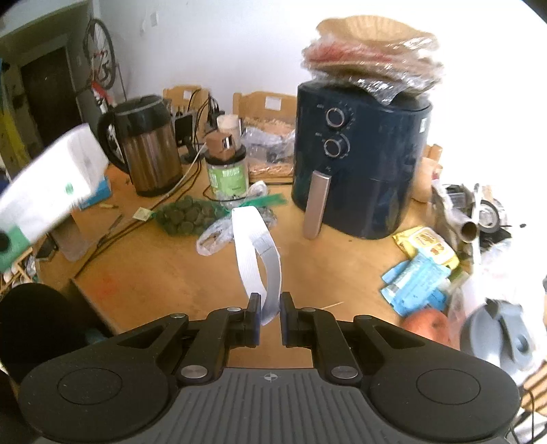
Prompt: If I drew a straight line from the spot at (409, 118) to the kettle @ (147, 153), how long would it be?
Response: about 0.59 m

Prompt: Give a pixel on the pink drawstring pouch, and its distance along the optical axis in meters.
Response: no pink drawstring pouch visible

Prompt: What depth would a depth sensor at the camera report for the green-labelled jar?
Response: about 0.56 m

